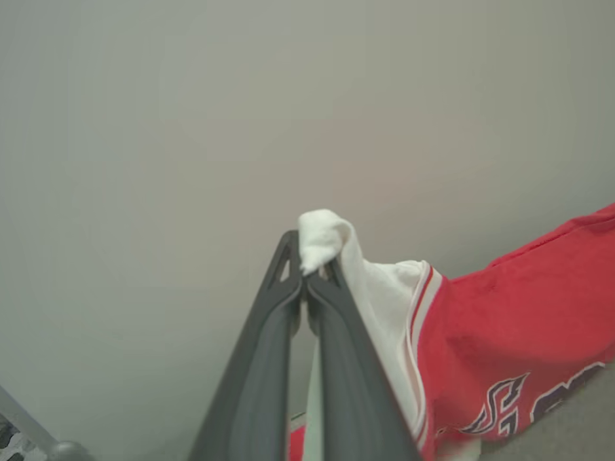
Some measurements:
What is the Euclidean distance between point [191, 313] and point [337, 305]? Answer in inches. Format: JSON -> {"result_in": 15.8}
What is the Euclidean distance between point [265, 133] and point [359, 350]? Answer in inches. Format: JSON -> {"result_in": 13.2}
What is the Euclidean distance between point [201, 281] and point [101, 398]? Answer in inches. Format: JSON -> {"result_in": 9.2}
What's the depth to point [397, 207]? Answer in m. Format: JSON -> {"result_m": 0.467}
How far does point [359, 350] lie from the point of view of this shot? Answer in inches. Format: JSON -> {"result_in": 2.6}
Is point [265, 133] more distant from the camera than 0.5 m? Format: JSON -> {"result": false}
